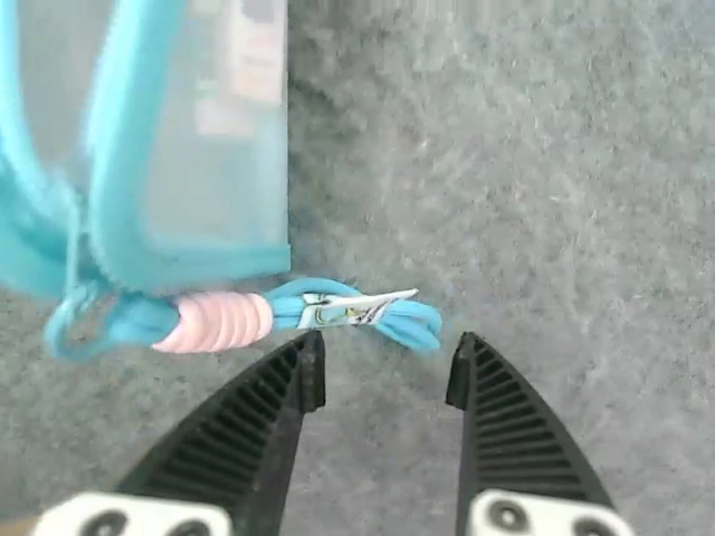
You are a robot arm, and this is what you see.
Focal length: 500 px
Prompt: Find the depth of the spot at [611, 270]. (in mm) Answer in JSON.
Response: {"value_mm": 252}

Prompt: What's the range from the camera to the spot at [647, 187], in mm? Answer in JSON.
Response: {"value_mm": 260}

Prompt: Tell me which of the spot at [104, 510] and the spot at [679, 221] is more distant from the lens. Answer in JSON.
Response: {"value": "spot at [679, 221]"}

